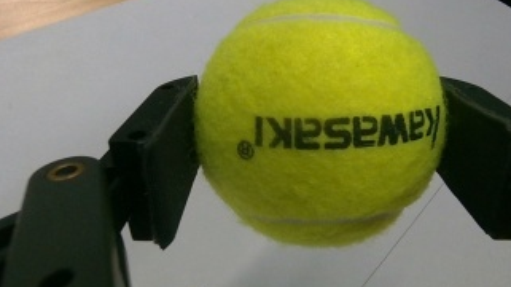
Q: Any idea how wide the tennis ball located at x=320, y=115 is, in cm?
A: I'd put it at 5.3 cm.
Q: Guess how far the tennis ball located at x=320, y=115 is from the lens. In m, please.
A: Approximately 0.062 m.
